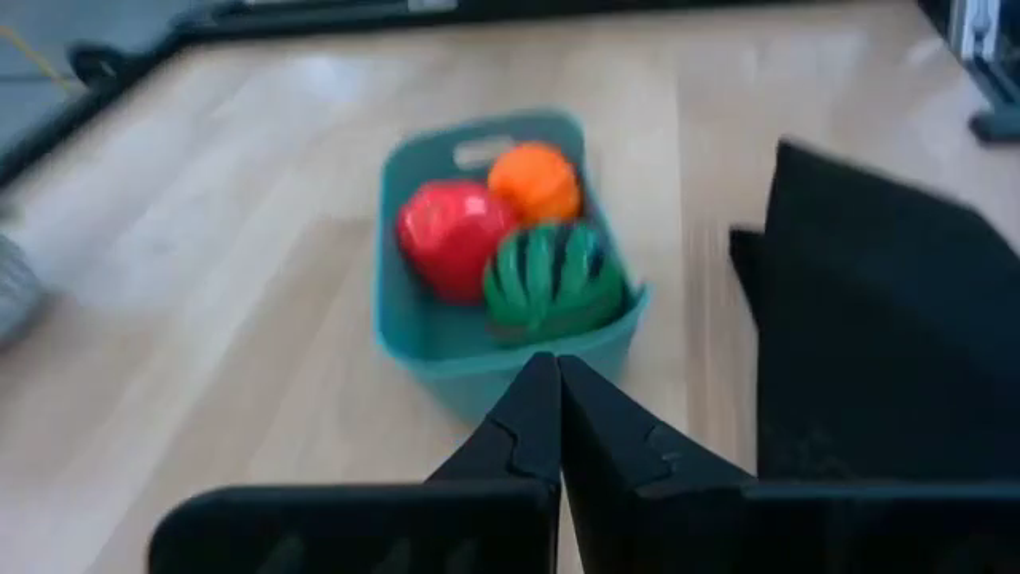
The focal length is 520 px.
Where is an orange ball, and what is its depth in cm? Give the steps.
Location: (534, 180)
Opposite edges: (490, 189), (577, 177)
Size in the image = sqrt((577 - 490)^2 + (189 - 177)^2) = 88 px
Real size ≈ 4.5 cm
Depth = focal length * real size / size in the image = 520 * 4.5 / 88 = 26.6 cm
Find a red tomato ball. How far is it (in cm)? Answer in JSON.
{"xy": [451, 236], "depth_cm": 23.9}
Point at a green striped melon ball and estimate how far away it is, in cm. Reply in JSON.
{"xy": [555, 279], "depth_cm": 20.9}
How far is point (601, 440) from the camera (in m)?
0.070
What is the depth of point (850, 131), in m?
0.340
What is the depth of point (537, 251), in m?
0.212
